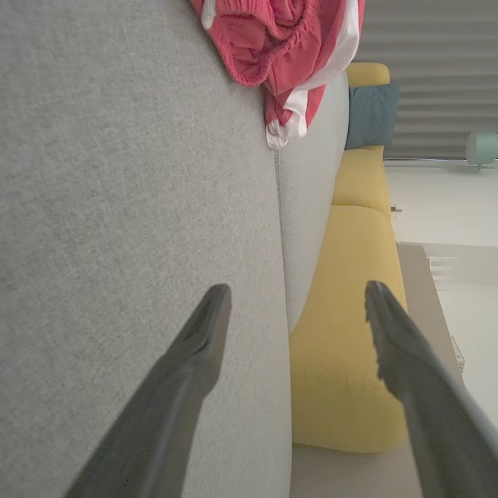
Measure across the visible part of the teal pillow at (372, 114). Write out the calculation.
True size ≈ 42.5 cm
Edge pixels: (370, 144), (374, 86)
Apparent size = sqrt((374 - 370)^2 + (144 - 86)^2) = 58 px
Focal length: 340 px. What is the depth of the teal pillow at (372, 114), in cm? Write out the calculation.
Depth = focal length * true size / apparent size = 340 * 42.5 / 58 = 249.1 cm
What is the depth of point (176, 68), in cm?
17.9
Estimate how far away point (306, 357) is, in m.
0.862
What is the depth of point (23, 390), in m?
0.113
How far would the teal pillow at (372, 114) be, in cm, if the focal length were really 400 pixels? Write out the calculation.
Depth = focal length * true size / apparent size = 400 * 42.5 / 58 = 293.1 cm
